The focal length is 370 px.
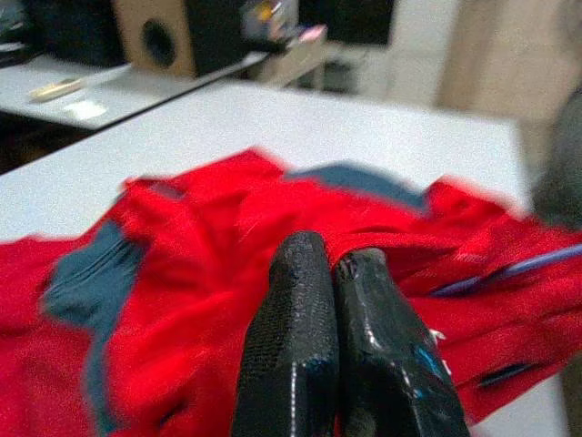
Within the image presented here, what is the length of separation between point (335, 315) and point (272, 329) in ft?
0.039

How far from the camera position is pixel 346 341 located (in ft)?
0.203

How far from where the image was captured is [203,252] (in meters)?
0.274

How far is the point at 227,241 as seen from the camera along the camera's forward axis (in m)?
0.272

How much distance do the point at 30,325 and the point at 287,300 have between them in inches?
12.12

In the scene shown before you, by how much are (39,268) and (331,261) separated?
1.161ft

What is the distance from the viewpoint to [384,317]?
0.063 meters

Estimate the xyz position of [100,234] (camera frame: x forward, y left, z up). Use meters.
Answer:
(0.345, 0.180, -0.013)

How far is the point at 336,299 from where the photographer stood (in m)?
0.071

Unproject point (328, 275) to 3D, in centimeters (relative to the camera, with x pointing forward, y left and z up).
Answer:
(7.5, -0.7, -1.1)

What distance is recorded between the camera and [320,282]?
7.0 centimetres

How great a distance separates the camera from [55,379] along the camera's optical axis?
0.785 ft

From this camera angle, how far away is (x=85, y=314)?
26.9cm

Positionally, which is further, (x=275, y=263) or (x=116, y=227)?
(x=116, y=227)

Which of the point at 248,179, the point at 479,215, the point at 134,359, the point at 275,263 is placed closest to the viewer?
the point at 275,263

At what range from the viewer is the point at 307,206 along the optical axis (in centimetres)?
28.5

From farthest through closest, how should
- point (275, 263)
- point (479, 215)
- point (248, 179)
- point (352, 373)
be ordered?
point (248, 179) → point (479, 215) → point (275, 263) → point (352, 373)

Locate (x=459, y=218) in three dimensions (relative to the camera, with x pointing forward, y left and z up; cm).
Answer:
(33.3, -15.0, 0.2)

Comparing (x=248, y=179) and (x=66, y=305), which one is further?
(x=248, y=179)

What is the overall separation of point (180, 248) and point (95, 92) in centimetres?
75.4

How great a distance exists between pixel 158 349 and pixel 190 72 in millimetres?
849

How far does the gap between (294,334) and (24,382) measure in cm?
28.3

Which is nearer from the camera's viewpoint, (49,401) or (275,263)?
(275,263)
